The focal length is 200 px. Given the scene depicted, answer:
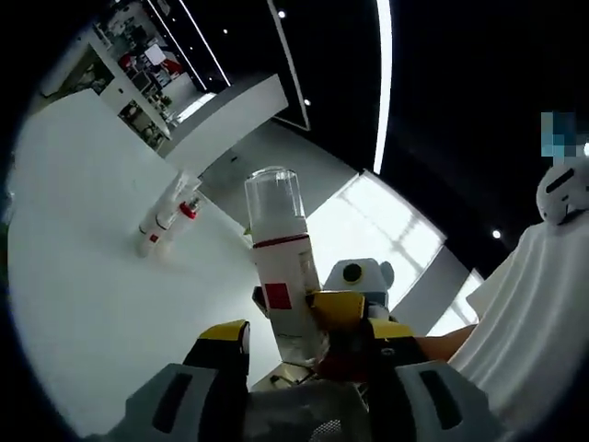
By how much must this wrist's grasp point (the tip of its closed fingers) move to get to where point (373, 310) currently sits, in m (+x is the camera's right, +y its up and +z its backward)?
(0.054, -0.007, -0.004)

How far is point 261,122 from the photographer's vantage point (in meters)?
2.727

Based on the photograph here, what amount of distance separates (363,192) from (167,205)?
2930 millimetres

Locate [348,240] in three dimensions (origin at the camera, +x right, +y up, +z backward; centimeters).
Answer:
(62.6, -11.9, -269.2)

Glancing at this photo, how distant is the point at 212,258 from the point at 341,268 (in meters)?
0.521

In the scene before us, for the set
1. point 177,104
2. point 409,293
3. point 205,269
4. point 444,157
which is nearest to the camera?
point 205,269

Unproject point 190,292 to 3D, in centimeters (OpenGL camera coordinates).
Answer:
(-24.2, -12.9, -35.4)

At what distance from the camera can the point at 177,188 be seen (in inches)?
11.61

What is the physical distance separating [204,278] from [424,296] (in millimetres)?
2787

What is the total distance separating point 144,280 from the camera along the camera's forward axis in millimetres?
244

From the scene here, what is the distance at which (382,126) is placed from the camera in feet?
5.905

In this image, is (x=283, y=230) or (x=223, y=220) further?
(x=223, y=220)

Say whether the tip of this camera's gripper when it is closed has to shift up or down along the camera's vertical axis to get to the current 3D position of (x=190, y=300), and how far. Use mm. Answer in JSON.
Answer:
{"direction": "down", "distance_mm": 88}

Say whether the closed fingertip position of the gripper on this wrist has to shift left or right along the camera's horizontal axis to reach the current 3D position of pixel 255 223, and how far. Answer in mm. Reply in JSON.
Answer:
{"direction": "left", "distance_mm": 25}

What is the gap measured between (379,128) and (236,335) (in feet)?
7.629

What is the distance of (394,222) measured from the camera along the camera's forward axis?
105.95 inches

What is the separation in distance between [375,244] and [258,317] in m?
2.369

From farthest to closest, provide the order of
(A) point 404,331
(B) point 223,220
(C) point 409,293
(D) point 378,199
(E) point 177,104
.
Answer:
(E) point 177,104 > (D) point 378,199 > (C) point 409,293 > (B) point 223,220 > (A) point 404,331

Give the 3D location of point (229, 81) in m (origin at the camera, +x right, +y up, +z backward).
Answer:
(-1.827, 3.713, -3.464)

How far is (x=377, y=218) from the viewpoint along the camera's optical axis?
8.996ft

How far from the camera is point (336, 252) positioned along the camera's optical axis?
266.2cm

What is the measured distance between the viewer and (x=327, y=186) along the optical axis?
297.7 cm

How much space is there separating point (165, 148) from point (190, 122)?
1.735 feet

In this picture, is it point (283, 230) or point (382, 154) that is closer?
point (283, 230)

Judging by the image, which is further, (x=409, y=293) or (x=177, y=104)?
(x=177, y=104)

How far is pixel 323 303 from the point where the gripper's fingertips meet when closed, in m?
0.035

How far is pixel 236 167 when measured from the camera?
3265 millimetres
